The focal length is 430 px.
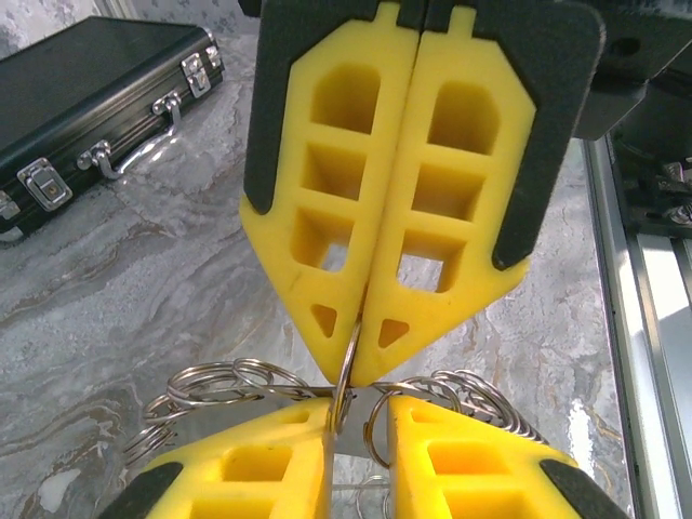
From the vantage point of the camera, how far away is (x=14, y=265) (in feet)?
1.129

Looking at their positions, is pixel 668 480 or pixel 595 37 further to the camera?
pixel 668 480

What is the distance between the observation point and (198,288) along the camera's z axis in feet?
1.022

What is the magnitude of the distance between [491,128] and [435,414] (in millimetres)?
52

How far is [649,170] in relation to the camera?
0.337m

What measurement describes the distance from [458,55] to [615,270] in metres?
0.281

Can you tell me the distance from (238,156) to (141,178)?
95 millimetres

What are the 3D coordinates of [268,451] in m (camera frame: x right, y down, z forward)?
(-0.014, 0.032, 0.072)

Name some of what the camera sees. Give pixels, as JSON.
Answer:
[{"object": "keyring", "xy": [348, 351]}]

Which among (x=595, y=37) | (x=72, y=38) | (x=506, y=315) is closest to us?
(x=595, y=37)

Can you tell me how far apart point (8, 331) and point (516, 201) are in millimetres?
364

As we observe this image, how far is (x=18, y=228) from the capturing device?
0.349 m

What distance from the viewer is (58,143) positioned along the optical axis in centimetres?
35.4

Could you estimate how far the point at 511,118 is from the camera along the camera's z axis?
0.067 metres

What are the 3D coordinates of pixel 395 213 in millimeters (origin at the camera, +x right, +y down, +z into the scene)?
(7, -8, 73)

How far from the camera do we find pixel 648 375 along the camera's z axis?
240mm

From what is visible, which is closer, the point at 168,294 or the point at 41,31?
the point at 168,294

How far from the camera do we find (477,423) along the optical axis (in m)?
0.076
